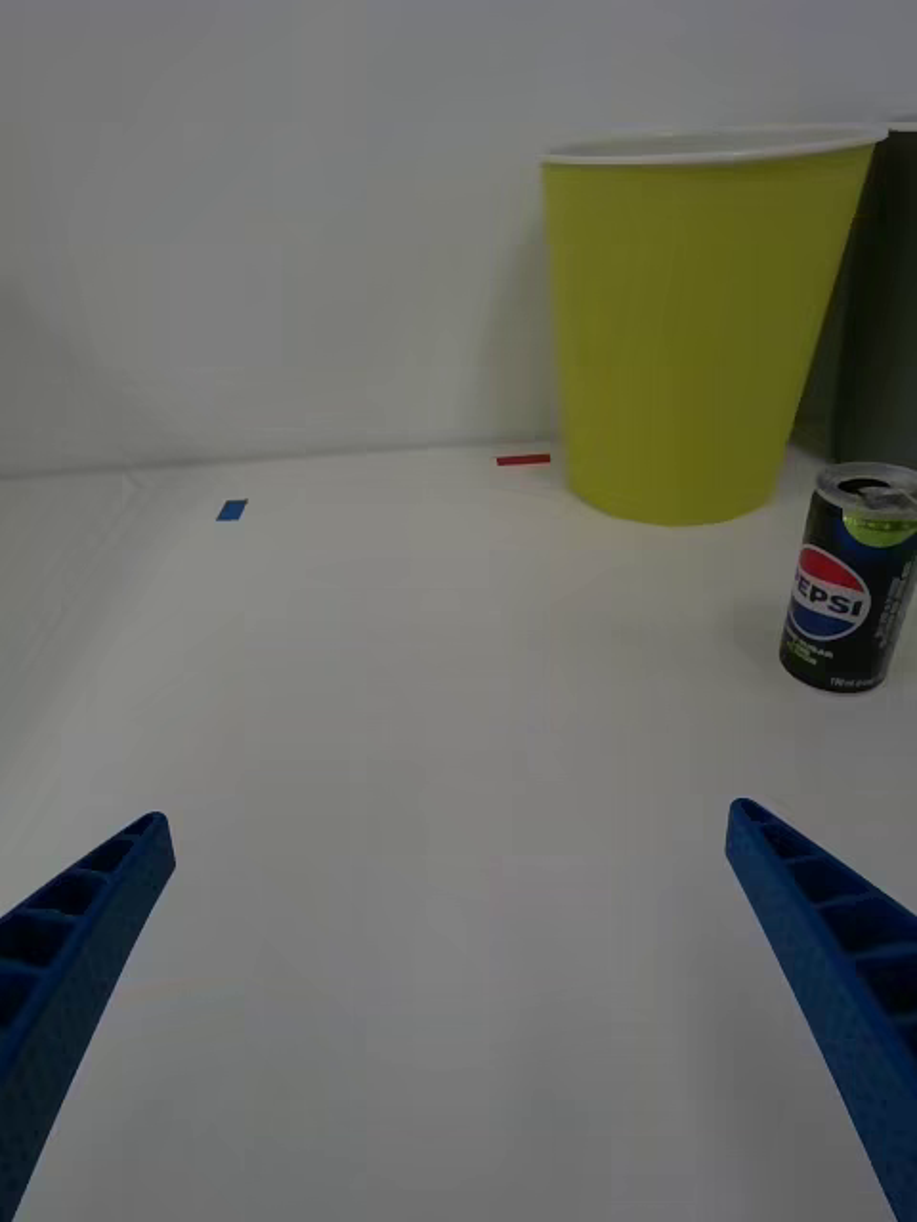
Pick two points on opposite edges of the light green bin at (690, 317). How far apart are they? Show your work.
Actual span ≈ 27.4 cm
Opposite edges: (711, 134), (738, 515)
Span in the image = √((738 - 711)² + (515 - 134)²) = 382 px
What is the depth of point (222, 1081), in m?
0.244
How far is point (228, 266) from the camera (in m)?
0.599
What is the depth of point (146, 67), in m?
0.523
